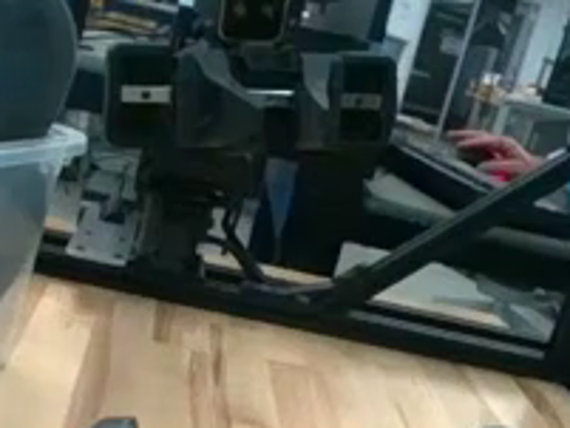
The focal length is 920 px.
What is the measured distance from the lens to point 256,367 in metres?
0.765

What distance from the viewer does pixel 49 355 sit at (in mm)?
676

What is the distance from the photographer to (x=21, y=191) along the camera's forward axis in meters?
0.562

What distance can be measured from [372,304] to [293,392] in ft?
0.814

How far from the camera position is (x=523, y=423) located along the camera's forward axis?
795 millimetres

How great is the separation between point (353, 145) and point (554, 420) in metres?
0.371

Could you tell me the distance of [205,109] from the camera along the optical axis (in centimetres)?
59.6

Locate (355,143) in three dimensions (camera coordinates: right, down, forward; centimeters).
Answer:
(4.5, -4.5, 61.1)

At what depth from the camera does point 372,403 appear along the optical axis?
2.459 feet

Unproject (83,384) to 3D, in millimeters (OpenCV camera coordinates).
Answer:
(-144, 121, 639)

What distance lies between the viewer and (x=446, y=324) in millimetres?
980

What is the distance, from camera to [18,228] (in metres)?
0.575

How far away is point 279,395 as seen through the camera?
718 mm

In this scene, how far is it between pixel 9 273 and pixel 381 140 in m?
0.258

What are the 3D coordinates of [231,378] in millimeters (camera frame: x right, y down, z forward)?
(-44, 132, 726)
